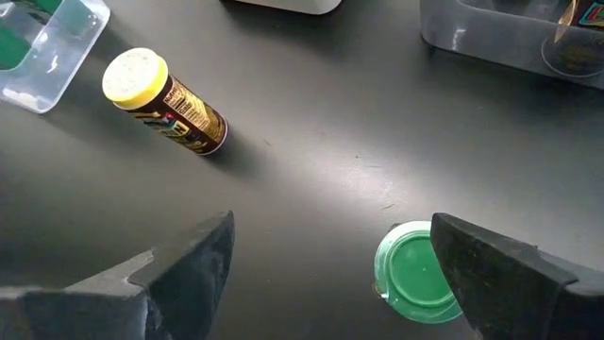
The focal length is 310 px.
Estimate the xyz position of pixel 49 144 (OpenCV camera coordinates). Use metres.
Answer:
(-0.342, -0.037, 0.406)

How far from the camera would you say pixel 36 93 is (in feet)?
1.306

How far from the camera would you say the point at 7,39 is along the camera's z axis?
38.2 centimetres

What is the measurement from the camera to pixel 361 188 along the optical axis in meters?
0.269

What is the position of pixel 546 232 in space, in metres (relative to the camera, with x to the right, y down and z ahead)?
(0.175, 0.044, 0.220)

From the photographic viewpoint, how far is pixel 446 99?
0.273 meters

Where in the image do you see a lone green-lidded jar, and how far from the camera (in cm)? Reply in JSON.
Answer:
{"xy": [420, 274], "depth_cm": 13.6}

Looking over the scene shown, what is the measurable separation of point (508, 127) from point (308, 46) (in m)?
0.210

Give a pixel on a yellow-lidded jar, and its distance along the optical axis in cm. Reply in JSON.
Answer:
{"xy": [160, 99], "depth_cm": 23.8}

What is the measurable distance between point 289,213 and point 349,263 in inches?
2.73

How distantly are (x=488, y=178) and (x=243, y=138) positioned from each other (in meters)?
0.228

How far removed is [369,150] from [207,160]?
16.9 cm

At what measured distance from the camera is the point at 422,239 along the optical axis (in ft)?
0.459

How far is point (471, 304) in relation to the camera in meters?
0.085

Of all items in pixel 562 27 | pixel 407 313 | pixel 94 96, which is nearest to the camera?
pixel 407 313

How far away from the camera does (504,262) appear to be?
7.2 centimetres

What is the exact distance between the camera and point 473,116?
26.1 cm

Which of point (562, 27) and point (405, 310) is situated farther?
point (562, 27)

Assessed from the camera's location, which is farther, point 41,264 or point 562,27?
point 41,264
